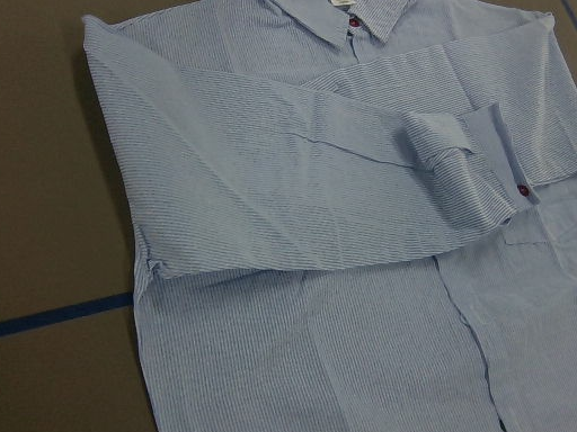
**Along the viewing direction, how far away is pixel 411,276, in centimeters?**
Approximately 46.2 cm.

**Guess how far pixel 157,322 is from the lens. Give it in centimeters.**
Approximately 39.1 cm.

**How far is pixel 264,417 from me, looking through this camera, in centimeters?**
Approximately 38.9 cm.

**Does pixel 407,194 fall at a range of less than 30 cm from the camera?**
No.

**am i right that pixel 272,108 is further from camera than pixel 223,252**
Yes.

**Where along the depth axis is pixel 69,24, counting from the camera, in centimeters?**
Approximately 45.7 cm.

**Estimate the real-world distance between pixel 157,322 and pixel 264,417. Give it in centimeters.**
Approximately 10.5 cm.

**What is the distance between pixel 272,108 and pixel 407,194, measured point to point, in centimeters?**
Approximately 15.0 cm.

